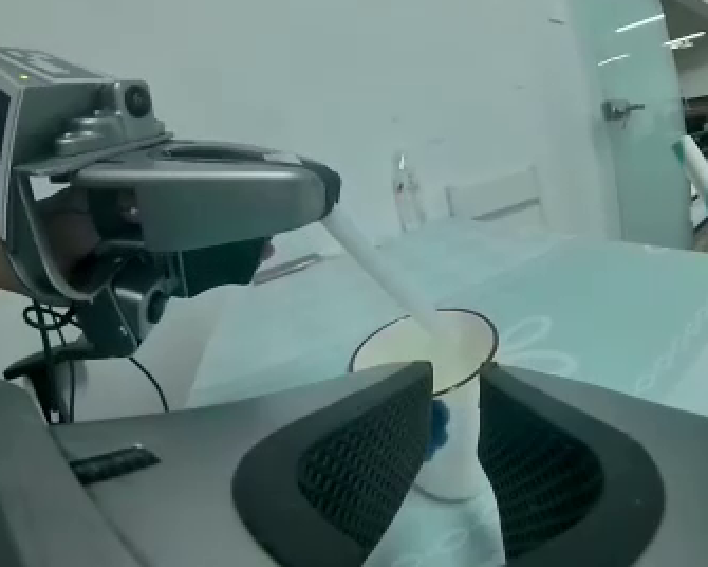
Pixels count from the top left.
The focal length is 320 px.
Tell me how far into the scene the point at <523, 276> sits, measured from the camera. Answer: Roughly 0.381 m.
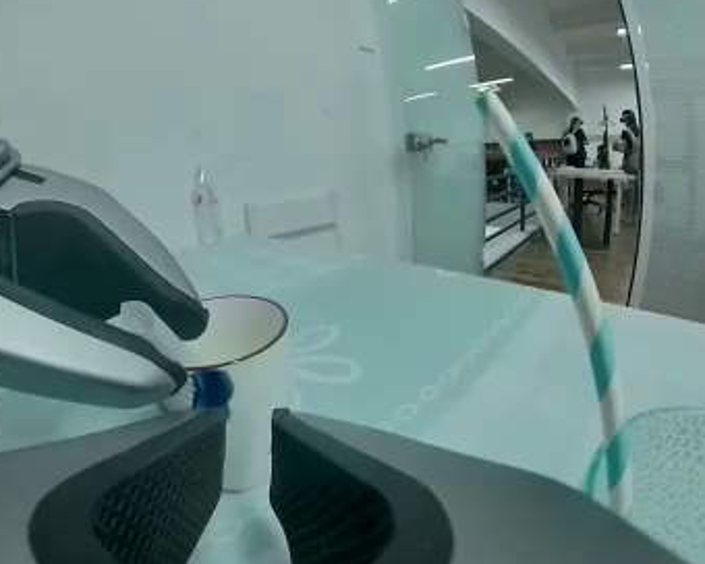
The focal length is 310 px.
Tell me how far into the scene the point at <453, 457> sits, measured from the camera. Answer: Roughly 0.083 m.
